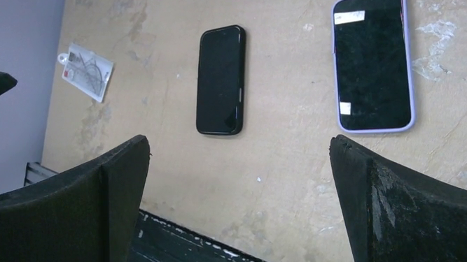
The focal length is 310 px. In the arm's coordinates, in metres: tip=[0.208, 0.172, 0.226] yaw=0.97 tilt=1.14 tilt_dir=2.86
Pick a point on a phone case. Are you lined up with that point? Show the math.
Phone case: at (405, 14)
Where the gripper would land if it went straight down: (353, 149)
Offset right in the picture: about 0.060 m
Offset up in the picture: about 0.131 m
Picture right, in the arm's axes = (cos(yaw), sin(yaw)) = (cos(0.97), sin(0.97)) = (0.565, 0.825)
Picture up, in the arm's axes = (-sin(yaw), cos(yaw)) = (-0.825, 0.565)
Move = offset right * picture right + offset up * picture up = 0.060 * (0.565, 0.825) + 0.131 * (-0.825, 0.565) = (-0.074, 0.124) m
New position = tip + move = (0.208, 0.172) + (-0.074, 0.124) = (0.134, 0.296) m
Length of the move = sqrt((-0.074)^2 + 0.124^2) = 0.144 m
Lined up (within 0.02 m)? 0.144 >= 0.02, so no
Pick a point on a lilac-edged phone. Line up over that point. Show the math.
Lilac-edged phone: at (370, 19)
Where the gripper would land if it went straight down: (353, 149)
Offset right in the picture: about 0.027 m
Offset up in the picture: about 0.134 m
Picture right, in the arm's axes = (cos(yaw), sin(yaw)) = (cos(0.97), sin(0.97)) = (0.565, 0.825)
Picture up, in the arm's axes = (-sin(yaw), cos(yaw)) = (-0.825, 0.565)
Move = offset right * picture right + offset up * picture up = 0.027 * (0.565, 0.825) + 0.134 * (-0.825, 0.565) = (-0.095, 0.098) m
New position = tip + move = (0.208, 0.172) + (-0.095, 0.098) = (0.113, 0.270) m
Length of the move = sqrt((-0.095)^2 + 0.098^2) = 0.136 m
Lined up to begin with (within 0.02 m)? 0.136 >= 0.02, so no
